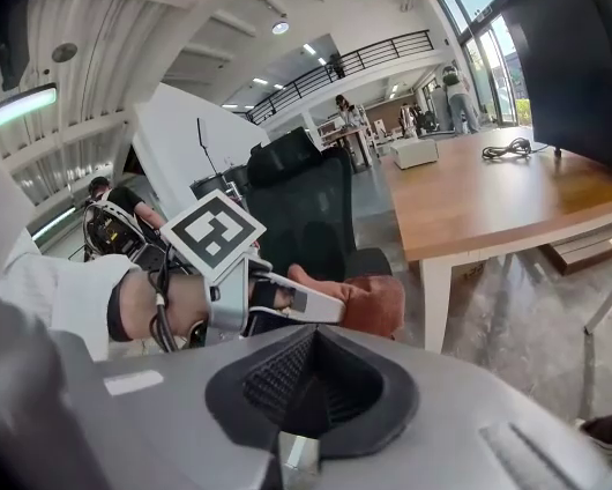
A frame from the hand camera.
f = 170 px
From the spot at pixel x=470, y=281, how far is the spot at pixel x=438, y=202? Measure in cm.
93.1 centimetres
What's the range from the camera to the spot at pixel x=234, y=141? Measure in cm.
367.4 centimetres
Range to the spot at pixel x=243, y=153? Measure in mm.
3794 millimetres
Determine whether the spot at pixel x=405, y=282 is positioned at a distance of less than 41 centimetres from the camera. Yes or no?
no
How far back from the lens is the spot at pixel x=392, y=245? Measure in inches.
54.1 inches
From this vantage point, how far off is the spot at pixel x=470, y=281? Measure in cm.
78.3 centimetres
